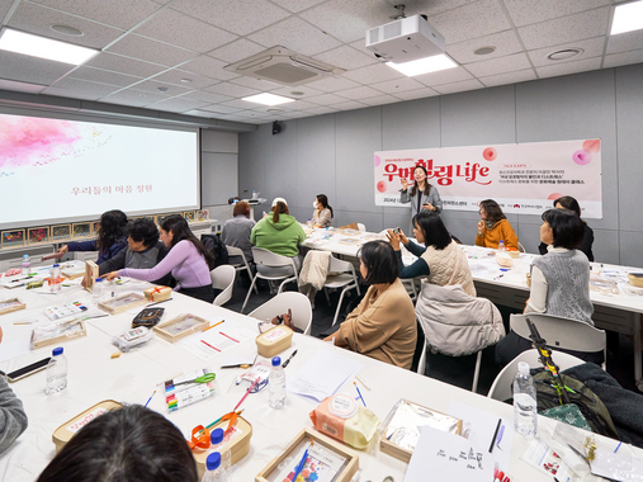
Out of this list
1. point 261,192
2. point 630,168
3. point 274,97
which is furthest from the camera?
point 261,192

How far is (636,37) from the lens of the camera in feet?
9.06

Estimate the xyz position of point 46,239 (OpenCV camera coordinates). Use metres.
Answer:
(-4.26, -0.03, 5.72)

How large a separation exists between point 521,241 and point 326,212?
3.13 metres

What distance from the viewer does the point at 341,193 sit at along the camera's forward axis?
6.59m

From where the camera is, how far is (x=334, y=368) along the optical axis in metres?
1.51

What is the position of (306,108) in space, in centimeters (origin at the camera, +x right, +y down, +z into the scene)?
(-24, -239, 610)

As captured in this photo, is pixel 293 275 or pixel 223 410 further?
pixel 293 275

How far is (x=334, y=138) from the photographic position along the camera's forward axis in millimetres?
6572

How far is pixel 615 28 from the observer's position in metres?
2.63

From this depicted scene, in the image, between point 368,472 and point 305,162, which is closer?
point 368,472

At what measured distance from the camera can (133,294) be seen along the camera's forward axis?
255cm

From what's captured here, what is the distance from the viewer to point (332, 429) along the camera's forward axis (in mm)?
1090

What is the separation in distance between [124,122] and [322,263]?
5.06 meters

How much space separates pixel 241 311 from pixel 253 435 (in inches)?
121

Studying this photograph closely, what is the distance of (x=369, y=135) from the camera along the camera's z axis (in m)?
6.04

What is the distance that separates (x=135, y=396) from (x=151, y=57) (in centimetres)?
347

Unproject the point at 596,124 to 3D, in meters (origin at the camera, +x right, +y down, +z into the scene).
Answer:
(3.35, -1.41, 3.76)

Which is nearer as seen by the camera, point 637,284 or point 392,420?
point 392,420

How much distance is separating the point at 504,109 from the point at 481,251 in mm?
2254

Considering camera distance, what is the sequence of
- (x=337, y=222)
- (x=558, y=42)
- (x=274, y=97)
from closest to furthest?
(x=558, y=42) → (x=274, y=97) → (x=337, y=222)

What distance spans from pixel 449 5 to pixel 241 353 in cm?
274

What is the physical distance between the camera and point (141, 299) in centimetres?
248
